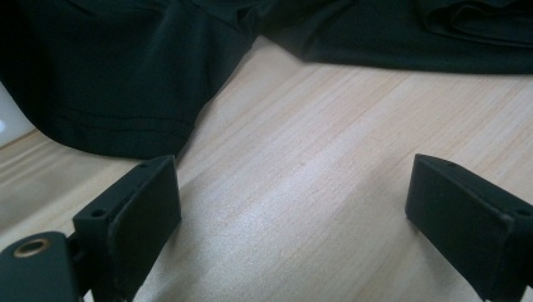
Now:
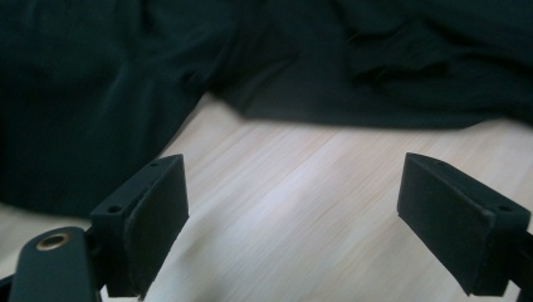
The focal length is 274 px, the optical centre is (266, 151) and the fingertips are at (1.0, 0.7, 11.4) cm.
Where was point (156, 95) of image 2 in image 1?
[209, 32]
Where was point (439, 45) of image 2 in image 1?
out of view
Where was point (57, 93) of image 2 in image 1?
[104, 32]
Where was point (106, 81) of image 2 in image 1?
[154, 19]
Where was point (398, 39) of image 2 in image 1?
out of view
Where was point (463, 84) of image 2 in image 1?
out of view
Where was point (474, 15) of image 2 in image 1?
out of view
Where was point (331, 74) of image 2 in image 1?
[399, 14]
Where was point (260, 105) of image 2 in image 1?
[321, 46]
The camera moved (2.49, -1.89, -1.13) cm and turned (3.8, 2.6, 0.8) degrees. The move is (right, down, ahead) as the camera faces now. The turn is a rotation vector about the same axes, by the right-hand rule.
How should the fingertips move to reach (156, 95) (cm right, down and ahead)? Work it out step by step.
Match in image 1: (209, 32)
Lens distortion: small
Without the rotation = (209, 32) rotated by (-3.8, -2.6, -0.8) degrees = (196, 53)
Shift in y = 53 − 95 = -42 px
Pixels from centre = 53 − 151 = -98 px
Depth = (focal length × move down − pixels from centre × move ahead) / shift = (274 × (-1.89) − (-98) × (-1.13)) / (-42) = (-517.86 − 110.74) / (-42) = -628.6 / (-42) = 15.0 cm
Right of the camera = (x − centre x) × depth / focal length = (156 − 266) × 15.0 / 274 = -6.0 cm
Down from the camera = (y − centre y) × depth / focal length = (95 − 151) × 15.0 / 274 = -3.1 cm
From the fingertips = (right, down, depth) − fingertips = (-6.0, -3.1, 15.0) − (1.0, 0.7, 11.4) = (-7.0, -3.8, 3.6) cm
Would the fingertips close on that exact spot? no
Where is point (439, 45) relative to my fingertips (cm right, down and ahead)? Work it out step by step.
Match in image 1: out of view, so can't triangulate
Estimated depth ≈ 18.0 cm
Right of the camera = (x − centre x) × depth / focal length = (439 − 266) × 18.0 / 274 = 11.4 cm
Down from the camera = (y − centre y) × depth / focal length = (45 − 151) × 18.0 / 274 = -7.0 cm
From the fingertips = (right, down, depth) − fingertips = (11.4, -7.0, 18.0) − (1.0, 0.7, 11.4) = (10.4, -7.7, 6.6) cm
Would the fingertips close on that exact spot? no
